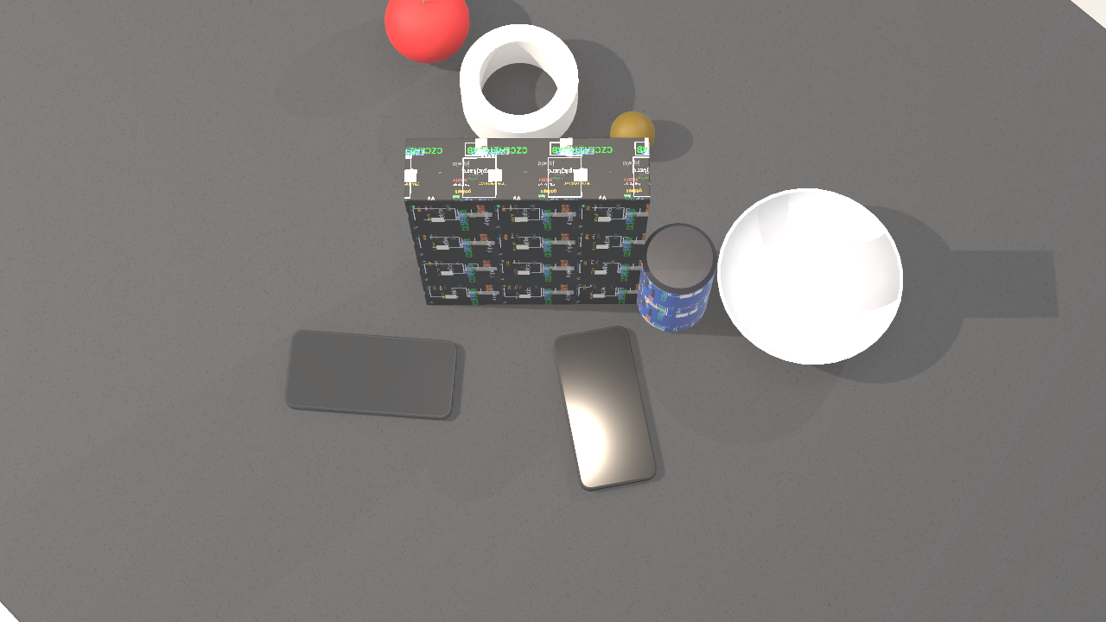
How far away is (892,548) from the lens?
5.542 feet

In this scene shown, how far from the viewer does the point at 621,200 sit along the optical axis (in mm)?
1499

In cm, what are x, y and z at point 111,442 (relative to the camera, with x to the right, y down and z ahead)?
(-40.3, 12.0, 171.9)

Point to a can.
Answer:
[676, 276]

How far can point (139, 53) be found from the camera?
183.6 centimetres

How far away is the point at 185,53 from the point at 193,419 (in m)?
0.37

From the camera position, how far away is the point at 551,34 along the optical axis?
1.79 meters

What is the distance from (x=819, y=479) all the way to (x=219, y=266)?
23.33 inches

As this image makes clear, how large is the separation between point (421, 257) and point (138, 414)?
0.32 meters

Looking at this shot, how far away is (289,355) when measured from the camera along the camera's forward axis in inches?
68.65

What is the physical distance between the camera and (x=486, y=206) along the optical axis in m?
1.51

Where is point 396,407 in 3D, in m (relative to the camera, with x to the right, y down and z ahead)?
(-0.143, 0.088, 1.720)

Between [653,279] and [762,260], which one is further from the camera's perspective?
[762,260]

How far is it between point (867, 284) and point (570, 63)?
1.140ft

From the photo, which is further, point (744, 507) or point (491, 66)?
point (491, 66)

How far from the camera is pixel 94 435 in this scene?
172.1cm

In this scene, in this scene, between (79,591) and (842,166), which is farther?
(842,166)

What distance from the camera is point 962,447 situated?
171.7cm
